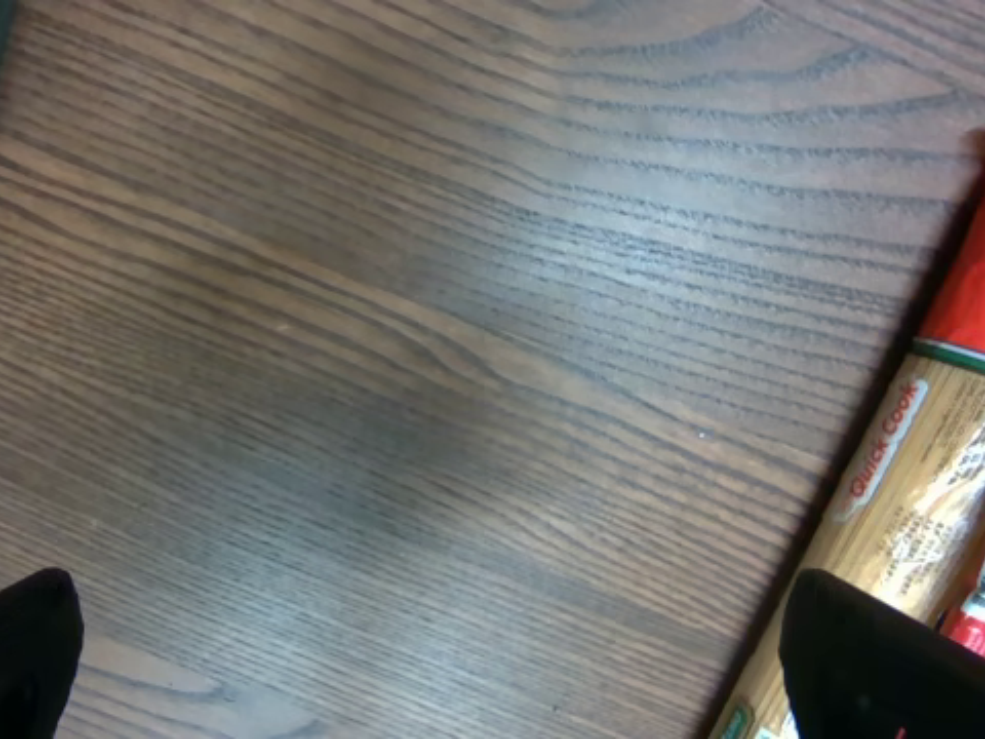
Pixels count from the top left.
gap fingertips the package at pixel (981, 380): 20 cm
